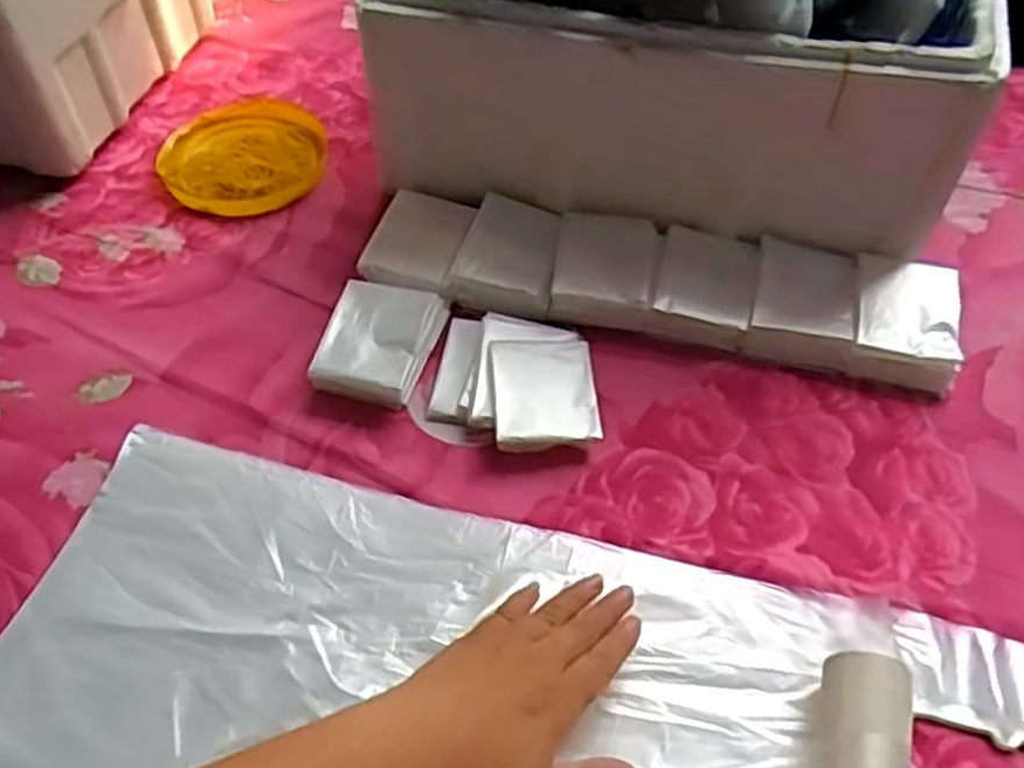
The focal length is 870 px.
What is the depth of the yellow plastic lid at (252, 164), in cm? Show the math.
Edges: (155, 157), (326, 157)
Real size ≈ 13.8 cm
Apparent size = 326 − 155 = 171 px
Depth = focal length × real size / apparent size = 870 × 13.8 / 171 = 70.2 cm
